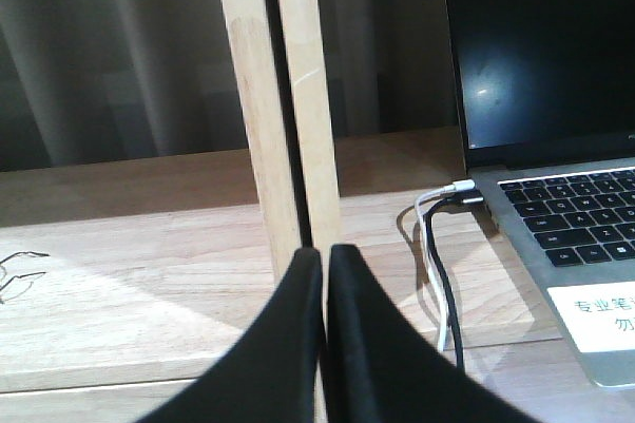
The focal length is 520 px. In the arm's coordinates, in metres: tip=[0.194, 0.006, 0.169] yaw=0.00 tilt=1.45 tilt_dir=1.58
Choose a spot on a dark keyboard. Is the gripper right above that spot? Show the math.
Dark keyboard: pixel (608, 215)
Going straight down, the gripper lands: below the picture
Gap right in the picture: about 0.191 m
Gap up in the picture: about 0.222 m
Picture right, in the arm's axes = (cos(yaw), sin(yaw)) = (cos(0.00), sin(0.00)) = (1.000, 0.000)
Picture up, in the arm's axes = (-sin(yaw), cos(yaw)) = (0.000, 1.000)
Move = gap right * picture right + gap up * picture up = 0.191 * (1.000, 0.000) + 0.222 * (0.000, 1.000) = (0.191, 0.222) m
New position = tip + move = (0.194, 0.006) + (0.191, 0.222) = (0.385, 0.228) m
Length of the move = sqrt(0.191^2 + 0.222^2) = 0.293 m
Lined up (within 0.02 m)? 0.293 >= 0.02, so no
